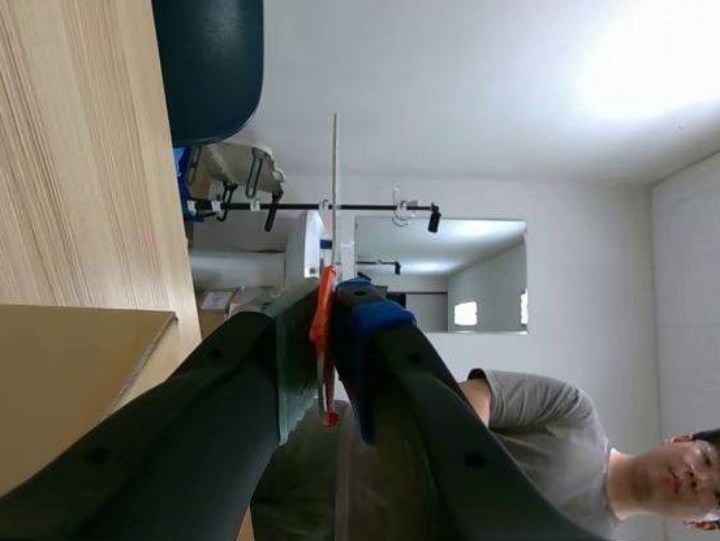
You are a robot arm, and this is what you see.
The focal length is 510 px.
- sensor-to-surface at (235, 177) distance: 2.29 metres
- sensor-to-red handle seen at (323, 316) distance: 0.11 metres
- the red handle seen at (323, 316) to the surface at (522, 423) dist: 0.98 metres
